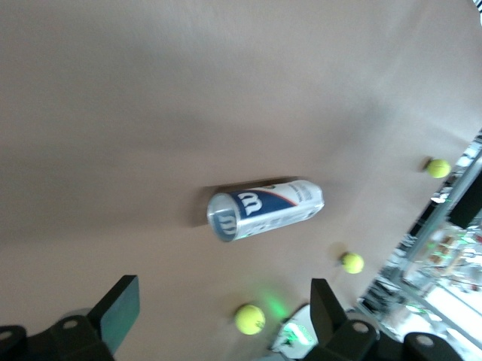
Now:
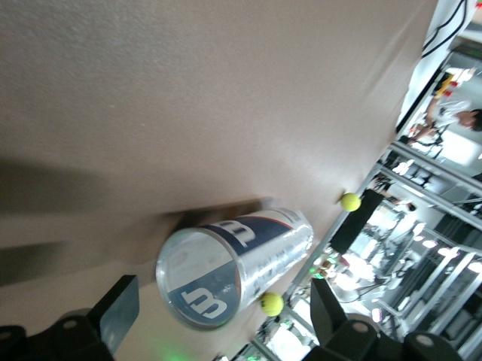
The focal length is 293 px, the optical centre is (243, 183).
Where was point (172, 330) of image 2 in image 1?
[241, 252]
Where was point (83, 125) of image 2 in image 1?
[161, 141]
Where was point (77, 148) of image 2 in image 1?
[161, 149]
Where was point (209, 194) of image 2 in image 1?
[234, 164]
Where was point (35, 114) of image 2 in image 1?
[147, 141]
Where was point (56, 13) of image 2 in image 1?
[148, 113]
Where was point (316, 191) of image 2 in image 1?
[363, 159]
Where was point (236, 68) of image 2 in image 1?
[223, 103]
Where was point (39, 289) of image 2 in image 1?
[159, 203]
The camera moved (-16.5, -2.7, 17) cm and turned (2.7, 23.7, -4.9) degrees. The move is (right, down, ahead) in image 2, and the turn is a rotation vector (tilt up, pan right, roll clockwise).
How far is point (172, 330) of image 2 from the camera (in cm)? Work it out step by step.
Same point in image 1: (241, 252)
Lens distortion: small
Corrected for the turn = (241, 252) rotated by (-2.7, -23.7, 4.9) degrees = (104, 269)
Disparity in x = 104 - 172 = -68 px
Pixels from centre = 104 - 243 = -139 px
Depth = (focal length × move right - pixels from centre × move ahead) / disparity = (293 × (-16.5) - (-139) × 17) / (-68) = (-4834.5 - (-2363)) / (-68) = -2471.5 / (-68) = 36.3 cm
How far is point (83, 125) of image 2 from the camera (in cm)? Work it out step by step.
Same point in image 1: (161, 141)
Lens distortion: small
Corrected for the turn = (161, 141) rotated by (-2.7, -23.7, 4.9) degrees = (9, 132)
Disparity in x = 9 - 83 = -74 px
Pixels from centre = 9 - 243 = -234 px
Depth = (focal length × move right - pixels from centre × move ahead) / disparity = (293 × (-16.5) - (-234) × 17) / (-74) = (-4834.5 - (-3978)) / (-74) = -856.5 / (-74) = 11.6 cm
